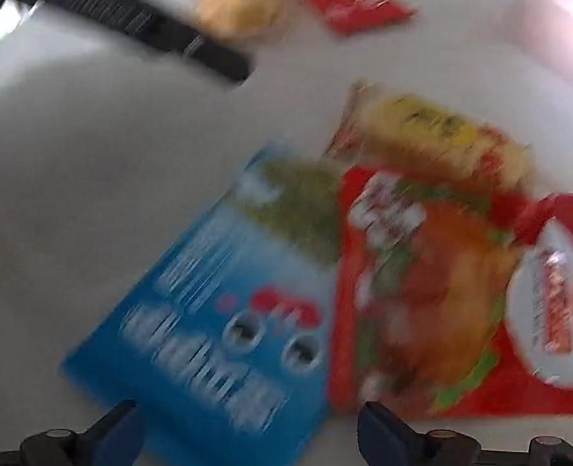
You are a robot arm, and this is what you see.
Depth-wise, how much farther is the point at x=371, y=8 than the blue seaweed pack @ x=216, y=339? Answer in inches.
5.3
Report the point-to-point distance between the point at x=544, y=278 and the red chicken pouch @ x=468, y=306. Answer in inches.
1.6
Tell me the distance between the camera and the red chicken pouch @ x=468, y=306. Answer in inches.
6.7
